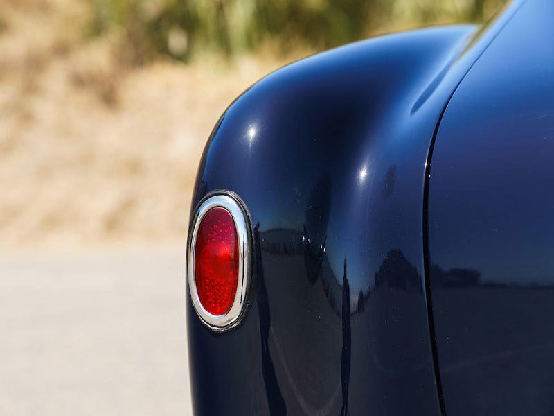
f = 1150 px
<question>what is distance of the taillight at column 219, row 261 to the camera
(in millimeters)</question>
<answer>1157 millimeters</answer>
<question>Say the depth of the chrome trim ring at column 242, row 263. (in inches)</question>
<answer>44.8 inches</answer>
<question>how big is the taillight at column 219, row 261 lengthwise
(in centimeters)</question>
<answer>13.5 centimeters</answer>
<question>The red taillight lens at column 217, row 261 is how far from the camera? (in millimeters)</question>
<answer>1160 millimeters</answer>
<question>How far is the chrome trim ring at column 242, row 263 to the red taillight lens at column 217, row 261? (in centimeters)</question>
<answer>3.4 centimeters</answer>
